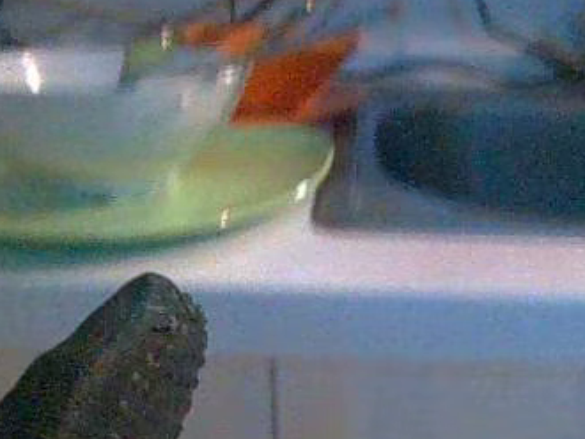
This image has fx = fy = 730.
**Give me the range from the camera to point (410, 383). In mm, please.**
Somewhere near 312 millimetres.

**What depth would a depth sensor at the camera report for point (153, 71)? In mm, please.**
That's 455 millimetres.

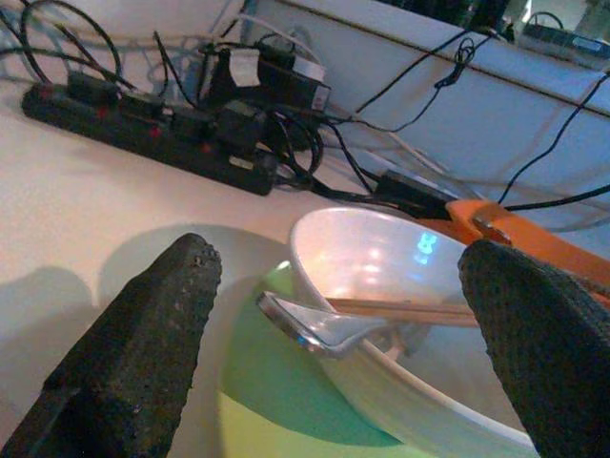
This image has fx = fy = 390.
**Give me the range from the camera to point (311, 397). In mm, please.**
Somewhere near 172 millimetres.

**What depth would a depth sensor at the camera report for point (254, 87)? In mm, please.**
That's 527 millimetres.

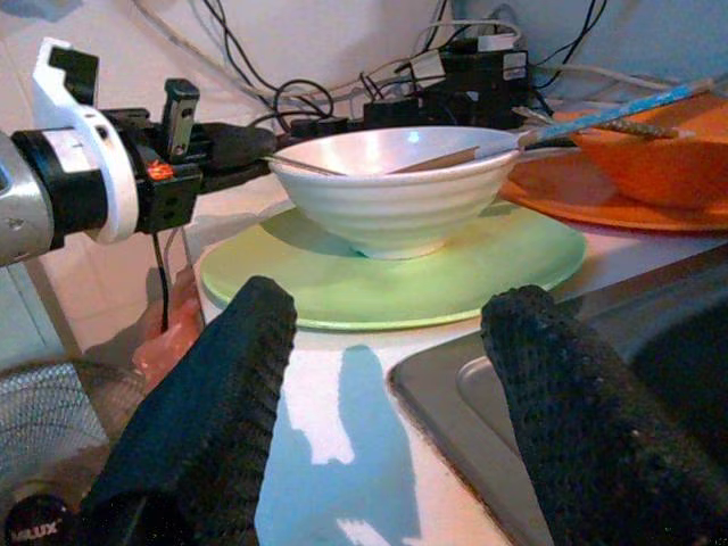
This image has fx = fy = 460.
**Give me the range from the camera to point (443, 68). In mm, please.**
Somewhere near 669 millimetres.

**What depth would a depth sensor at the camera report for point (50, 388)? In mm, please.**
That's 721 millimetres.

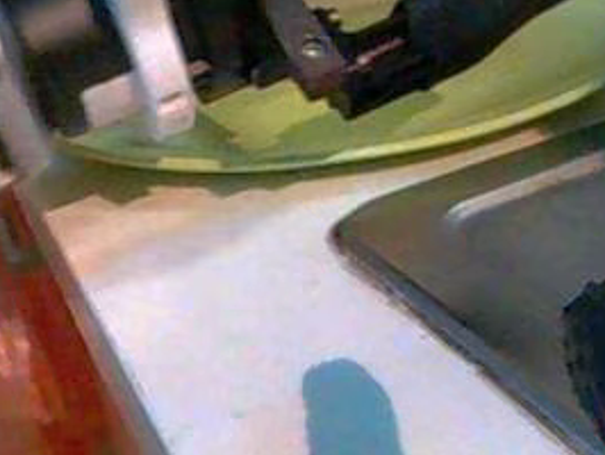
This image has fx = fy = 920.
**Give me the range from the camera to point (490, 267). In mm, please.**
Somewhere near 223 millimetres.

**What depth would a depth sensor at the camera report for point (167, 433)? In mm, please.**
That's 187 millimetres.

